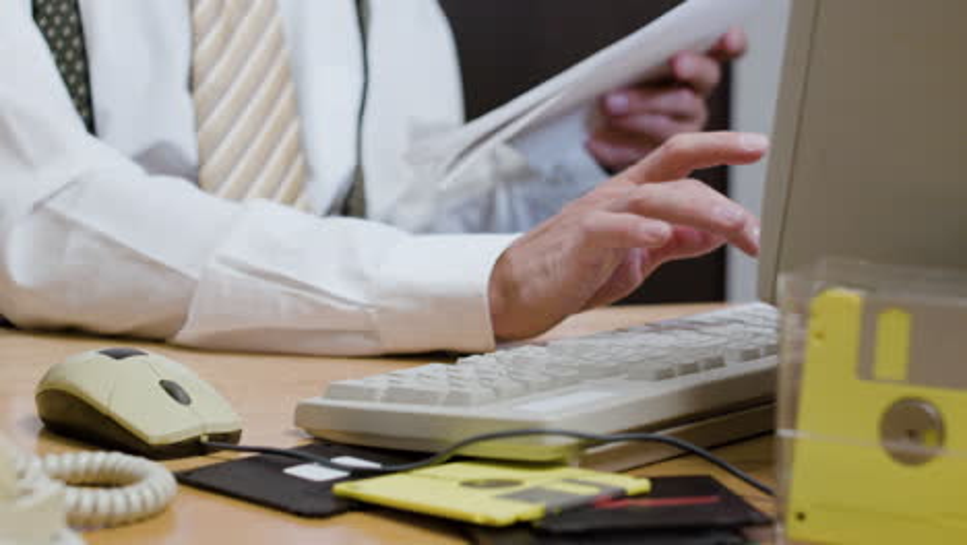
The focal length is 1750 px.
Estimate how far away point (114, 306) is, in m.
1.197
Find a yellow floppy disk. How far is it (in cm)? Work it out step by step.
Location: (492, 492)
Edge pixels: (335, 492), (649, 488)
Span in the image = sqrt((649 - 335)^2 + (492 - 488)^2) = 314 px
Real span: about 12.3 cm
Distance from the camera = focal length * real span / span in the image = 1750 * 12.3 / 314 = 68.6 cm
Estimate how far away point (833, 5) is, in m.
0.751
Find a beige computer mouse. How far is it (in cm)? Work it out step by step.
Location: (135, 403)
Edge pixels: (38, 387), (240, 424)
Span in the image = sqrt((240 - 38)^2 + (424 - 387)^2) = 205 px
Real span: about 9.4 cm
Distance from the camera = focal length * real span / span in the image = 1750 * 9.4 / 205 = 80.2 cm
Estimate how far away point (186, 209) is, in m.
1.193
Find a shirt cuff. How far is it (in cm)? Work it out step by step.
Location: (439, 294)
Edge pixels: (385, 347), (496, 236)
Span in the image = sqrt((496 - 385)^2 + (347 - 236)^2) = 157 px
Real span: about 9.9 cm
Distance from the camera = focal length * real span / span in the image = 1750 * 9.9 / 157 = 110.4 cm
